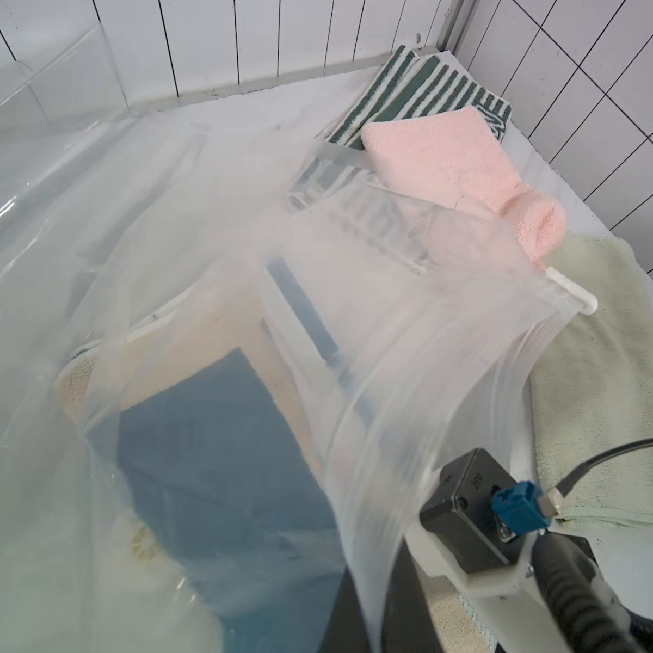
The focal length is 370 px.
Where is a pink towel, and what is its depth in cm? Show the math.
Position in the image: (439, 157)
Endpoints: (383, 122), (564, 218)
Span in the image = sqrt((564 - 383)^2 + (218 - 122)^2) = 205 px
Actual span ≈ 23.1 cm
Distance = focal length * actual span / span in the image = 370 * 23.1 / 205 = 41.7 cm
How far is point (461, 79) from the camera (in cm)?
53.6
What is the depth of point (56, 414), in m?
0.263
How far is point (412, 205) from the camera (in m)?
0.403
